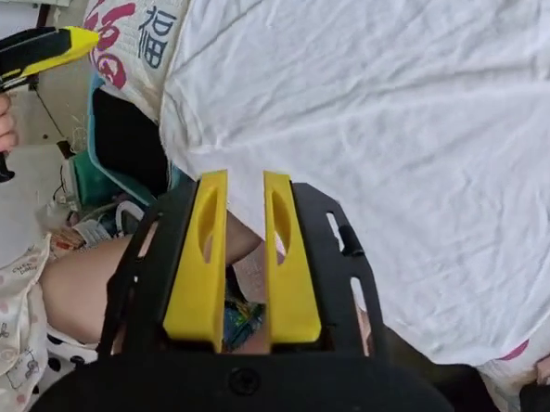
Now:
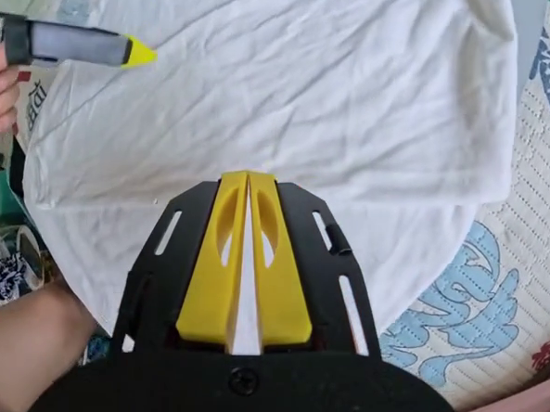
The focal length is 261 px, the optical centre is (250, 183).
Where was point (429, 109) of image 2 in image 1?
out of view
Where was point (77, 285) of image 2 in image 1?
hidden
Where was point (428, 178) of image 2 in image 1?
out of view
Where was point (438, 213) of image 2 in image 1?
out of view
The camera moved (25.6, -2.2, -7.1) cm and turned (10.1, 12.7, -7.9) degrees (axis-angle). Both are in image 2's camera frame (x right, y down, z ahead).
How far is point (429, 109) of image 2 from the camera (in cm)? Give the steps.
Same point in image 1: out of view, so can't triangulate
Depth ~ 18.4 cm
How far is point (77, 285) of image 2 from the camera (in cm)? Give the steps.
Same point in image 1: hidden, so can't triangulate
Depth ~ 34.1 cm
